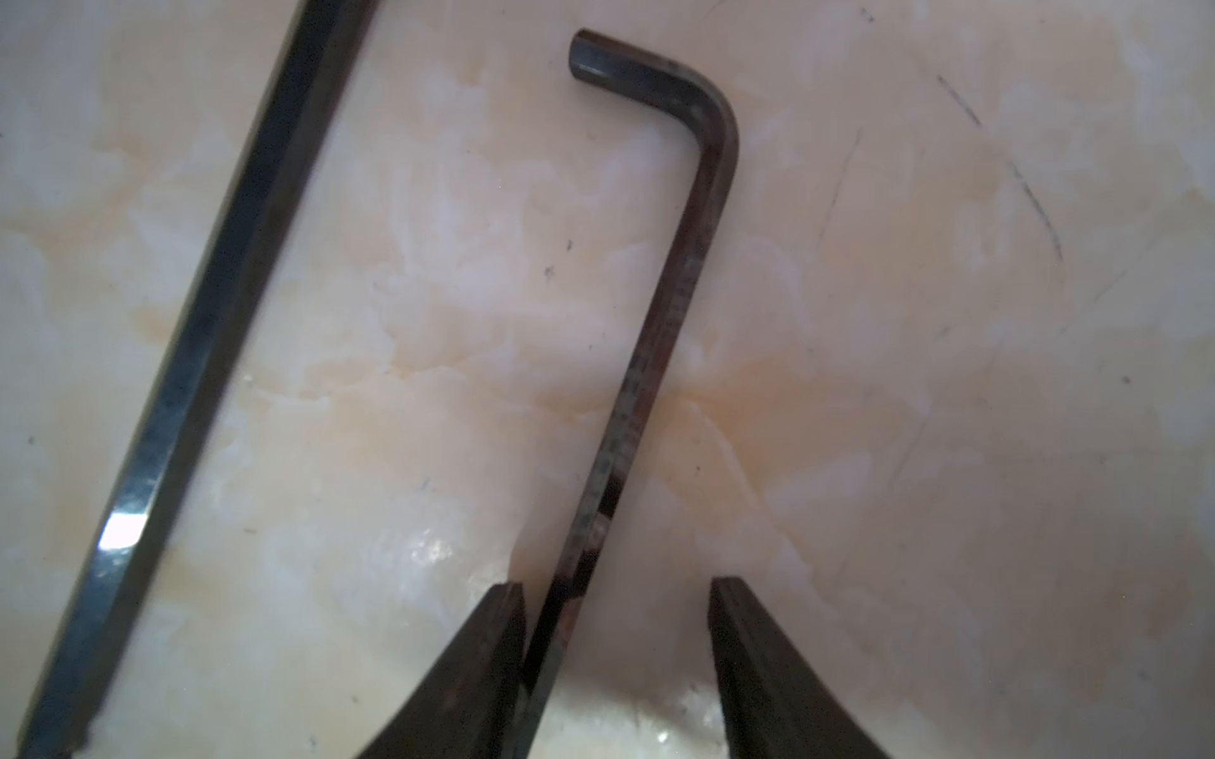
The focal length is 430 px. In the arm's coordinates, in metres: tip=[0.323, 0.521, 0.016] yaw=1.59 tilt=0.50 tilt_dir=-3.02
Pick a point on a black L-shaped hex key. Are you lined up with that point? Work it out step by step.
Black L-shaped hex key: at (609, 64)
Where the gripper would land: (611, 617)
Error right in the image: about -0.001 m
Error up in the image: about 0.111 m
Image right, in the arm's axes = (cos(yaw), sin(yaw)) = (cos(1.59), sin(1.59)) = (-0.019, 1.000)
Image up, in the arm's axes = (-sin(yaw), cos(yaw)) = (-1.000, -0.019)
Move = error right * image right + error up * image up = -0.001 * (-0.019, 1.000) + 0.111 * (-1.000, -0.019) = (-0.111, -0.003) m
Target = tip + move = (0.323, 0.521) + (-0.111, -0.003) = (0.212, 0.518) m
Distance to move = sqrt((-0.111)^2 + (-0.003)^2) = 0.111 m
Lined up (within 0.02 m)? 0.111 >= 0.02, so no
